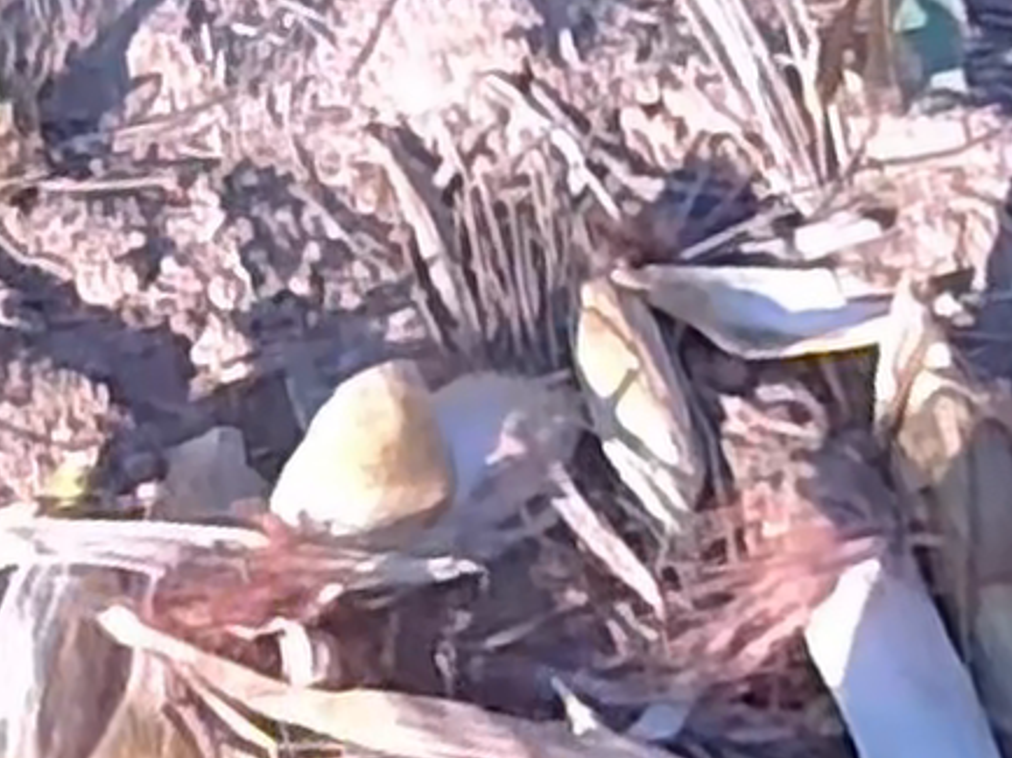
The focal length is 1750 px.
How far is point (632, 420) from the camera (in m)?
0.936
